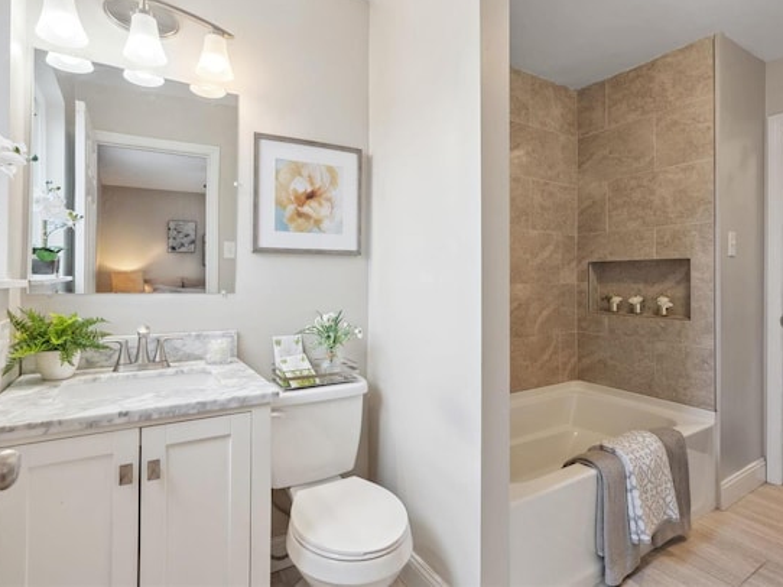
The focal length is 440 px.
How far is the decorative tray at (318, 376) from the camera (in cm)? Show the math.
Endpoints: (273, 380), (357, 368)
Actual span ≈ 33.7 cm
Span in pixels = √((357 - 273)² + (380 - 368)²) = 85 px
Depth = focal length × actual span / span in pixels = 440 × 33.7 / 85 = 174.4 cm
